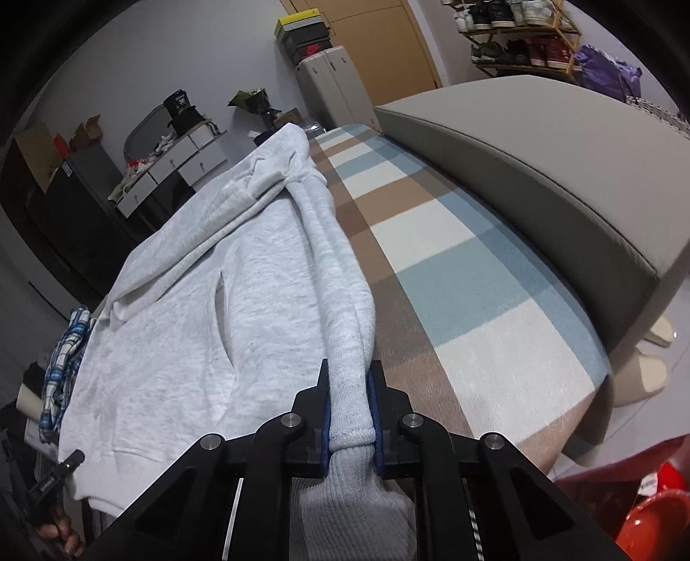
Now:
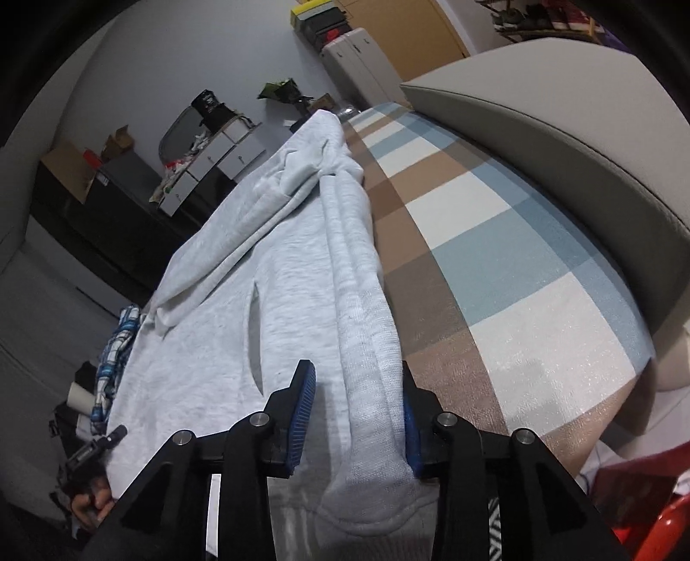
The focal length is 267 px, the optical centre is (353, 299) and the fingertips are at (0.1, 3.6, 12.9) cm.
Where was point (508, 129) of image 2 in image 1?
[478, 161]
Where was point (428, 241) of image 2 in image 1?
[393, 265]
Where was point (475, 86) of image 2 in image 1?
[449, 117]
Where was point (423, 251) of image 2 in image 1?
[388, 274]
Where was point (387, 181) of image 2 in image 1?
[352, 202]
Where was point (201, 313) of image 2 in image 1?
[162, 302]
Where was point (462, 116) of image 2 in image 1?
[432, 144]
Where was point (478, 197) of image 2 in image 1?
[444, 224]
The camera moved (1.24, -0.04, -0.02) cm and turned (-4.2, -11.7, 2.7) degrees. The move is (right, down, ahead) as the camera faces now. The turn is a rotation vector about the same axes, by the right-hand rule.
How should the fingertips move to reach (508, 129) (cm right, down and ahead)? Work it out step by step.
Same point in image 1: (478, 161)
Lens distortion: too large to triangulate
Depth ≈ 14.0 cm
Right of the camera ≈ 11.3 cm
Down from the camera ≈ -12.4 cm
From the fingertips = (right, down, depth) − fingertips = (11.3, -12.4, 14.0) − (0.1, 3.6, 12.9) = (11.2, -16.0, 1.1) cm
Is that point where the fingertips would close? no
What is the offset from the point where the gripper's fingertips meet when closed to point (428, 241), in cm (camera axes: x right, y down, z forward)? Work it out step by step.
Same point in image 1: (393, 265)
Lens distortion: too large to triangulate
Depth ≈ 17.7 cm
Right of the camera ≈ 5.2 cm
Down from the camera ≈ -4.0 cm
From the fingertips = (right, down, depth) − fingertips = (5.2, -4.0, 17.7) − (0.1, 3.6, 12.9) = (5.1, -7.6, 4.8) cm
Is that point where the fingertips would close? no
